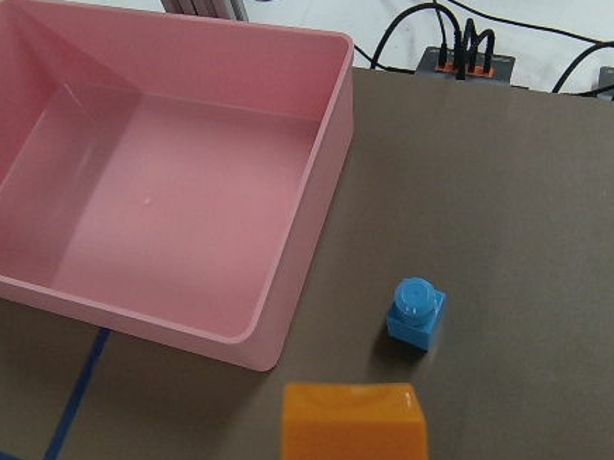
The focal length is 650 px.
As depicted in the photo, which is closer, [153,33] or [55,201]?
[153,33]

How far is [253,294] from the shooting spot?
0.498 metres

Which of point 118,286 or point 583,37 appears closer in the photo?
point 118,286

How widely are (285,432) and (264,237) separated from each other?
1.269 ft

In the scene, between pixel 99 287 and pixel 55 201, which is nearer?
pixel 99 287

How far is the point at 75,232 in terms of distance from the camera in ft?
1.808

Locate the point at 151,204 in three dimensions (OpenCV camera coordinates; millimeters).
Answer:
(-133, -22, 552)

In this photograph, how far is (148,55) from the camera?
0.562 m

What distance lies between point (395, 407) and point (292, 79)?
0.422 m

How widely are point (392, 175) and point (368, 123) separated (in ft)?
0.188

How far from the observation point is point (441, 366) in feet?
1.491

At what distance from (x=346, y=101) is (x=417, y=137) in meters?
0.087

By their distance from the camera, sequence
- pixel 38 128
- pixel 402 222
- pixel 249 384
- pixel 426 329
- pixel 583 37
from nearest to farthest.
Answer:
pixel 426 329
pixel 249 384
pixel 402 222
pixel 38 128
pixel 583 37

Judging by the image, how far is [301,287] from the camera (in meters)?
0.486

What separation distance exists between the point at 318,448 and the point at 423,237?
14.96 inches

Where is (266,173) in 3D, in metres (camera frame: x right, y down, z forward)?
(-0.034, -0.047, 0.547)

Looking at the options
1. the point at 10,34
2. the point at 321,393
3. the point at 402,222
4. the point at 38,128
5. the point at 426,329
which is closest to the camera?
the point at 321,393

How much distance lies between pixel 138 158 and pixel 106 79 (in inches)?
3.73

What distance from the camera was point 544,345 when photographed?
0.450m

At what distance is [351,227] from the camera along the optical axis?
0.514 meters

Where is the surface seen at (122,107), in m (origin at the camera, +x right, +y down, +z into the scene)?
(-0.173, -0.115, 0.607)

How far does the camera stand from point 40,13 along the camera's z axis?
0.558 m

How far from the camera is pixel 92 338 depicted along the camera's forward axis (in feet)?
1.658
